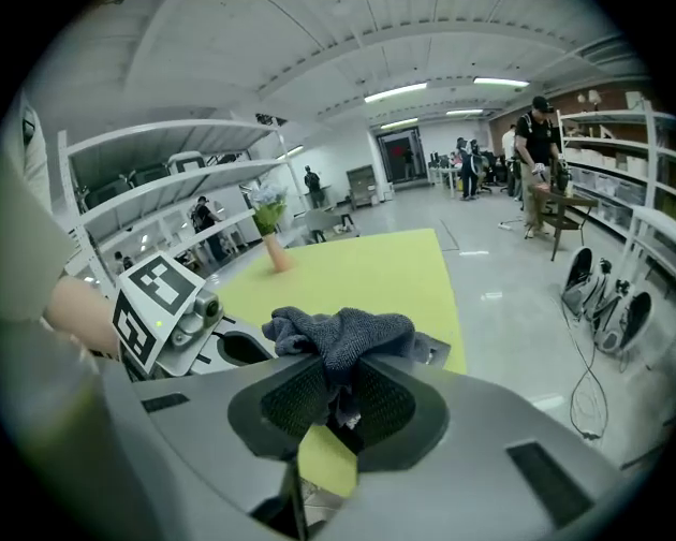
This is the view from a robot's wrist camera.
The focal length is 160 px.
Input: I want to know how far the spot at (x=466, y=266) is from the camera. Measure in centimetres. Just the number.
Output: 135.6
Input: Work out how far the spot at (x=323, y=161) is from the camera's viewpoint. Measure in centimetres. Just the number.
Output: 448.8
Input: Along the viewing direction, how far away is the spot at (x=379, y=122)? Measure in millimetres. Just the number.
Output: 3921
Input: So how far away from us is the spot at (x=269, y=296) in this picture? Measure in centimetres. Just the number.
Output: 43.5
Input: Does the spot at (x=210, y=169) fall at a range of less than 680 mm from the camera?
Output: No
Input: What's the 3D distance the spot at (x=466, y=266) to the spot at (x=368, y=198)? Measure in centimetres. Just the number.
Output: 409.9
